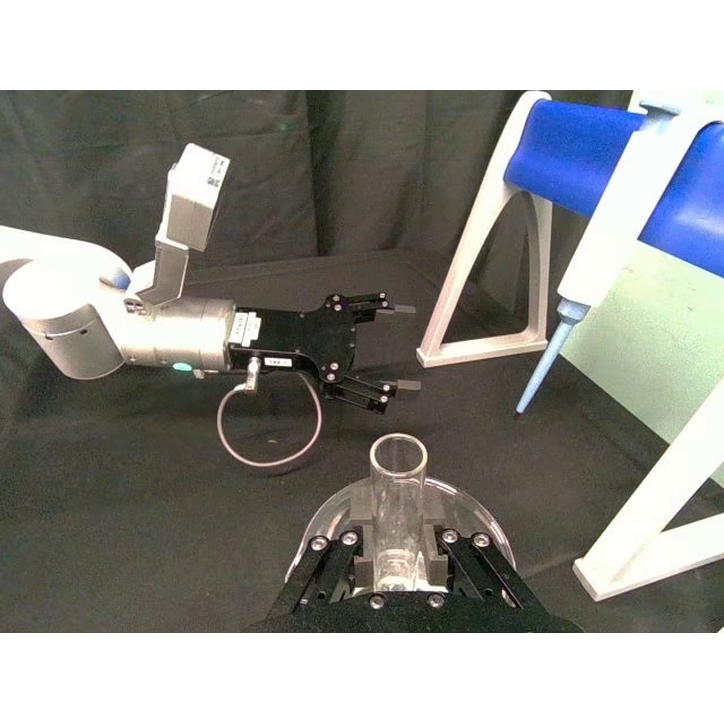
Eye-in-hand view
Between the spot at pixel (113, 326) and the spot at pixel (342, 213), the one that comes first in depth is the spot at pixel (113, 326).
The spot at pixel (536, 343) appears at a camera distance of 21.3 inches.
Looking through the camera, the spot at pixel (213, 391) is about 18.3 inches away.
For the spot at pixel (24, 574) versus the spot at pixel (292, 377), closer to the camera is the spot at pixel (24, 574).
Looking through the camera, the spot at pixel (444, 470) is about 15.5 inches away.
